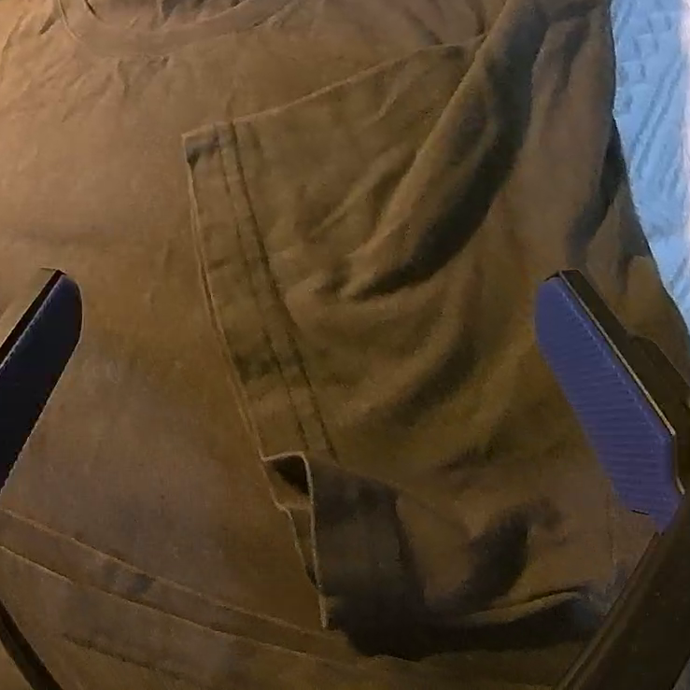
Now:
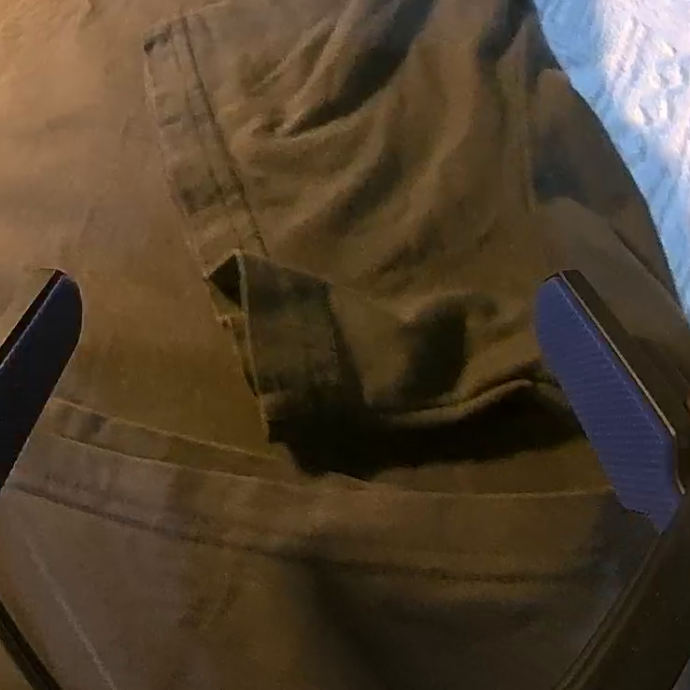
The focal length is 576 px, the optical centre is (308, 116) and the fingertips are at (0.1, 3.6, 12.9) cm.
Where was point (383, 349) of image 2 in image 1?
[446, 560]
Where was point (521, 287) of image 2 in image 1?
[583, 492]
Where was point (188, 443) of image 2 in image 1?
[242, 614]
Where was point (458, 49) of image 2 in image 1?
[546, 221]
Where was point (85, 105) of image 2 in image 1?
[118, 213]
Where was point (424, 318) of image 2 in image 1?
[489, 533]
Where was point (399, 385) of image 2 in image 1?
[459, 593]
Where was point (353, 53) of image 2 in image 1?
[430, 213]
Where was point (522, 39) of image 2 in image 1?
[614, 217]
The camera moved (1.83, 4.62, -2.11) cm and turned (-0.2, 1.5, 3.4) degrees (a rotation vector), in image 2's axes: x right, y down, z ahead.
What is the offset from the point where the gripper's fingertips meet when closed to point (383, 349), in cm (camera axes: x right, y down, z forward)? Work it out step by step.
In image 1: (446, 560)
Lens distortion: too large to triangulate
Estimated depth ≈ 12.2 cm
Right of the camera ≈ 1.7 cm
Down from the camera ≈ 5.3 cm
Offset = (right, down, depth) − fingertips = (1.7, 5.3, 12.2) − (0.1, 3.6, 12.9) = (1.6, 1.7, -0.7) cm
Is that point where the fingertips would close? maybe
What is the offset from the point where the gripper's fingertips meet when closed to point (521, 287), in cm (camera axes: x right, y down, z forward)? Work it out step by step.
In image 1: (583, 492)
Lens distortion: too large to triangulate
Estimated depth ≈ 12.6 cm
Right of the camera ≈ 5.1 cm
Down from the camera ≈ 4.0 cm
Offset = (right, down, depth) − fingertips = (5.1, 4.0, 12.6) − (0.1, 3.6, 12.9) = (5.0, 0.4, -0.3) cm
Is that point where the fingertips would close? maybe
